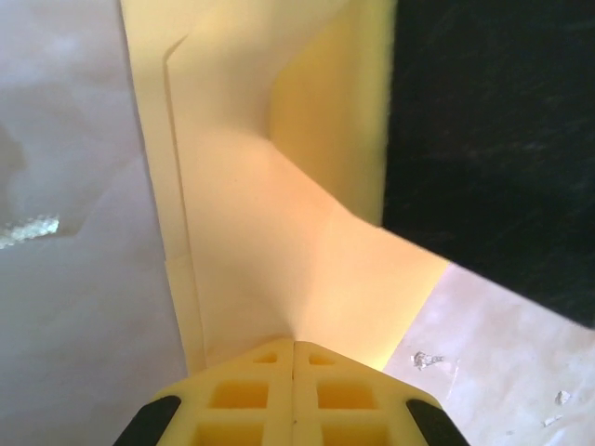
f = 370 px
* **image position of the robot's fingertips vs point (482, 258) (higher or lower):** lower
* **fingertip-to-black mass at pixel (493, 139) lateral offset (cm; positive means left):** -2.1
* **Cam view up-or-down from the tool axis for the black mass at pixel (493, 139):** up
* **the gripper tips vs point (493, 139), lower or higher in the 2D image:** lower
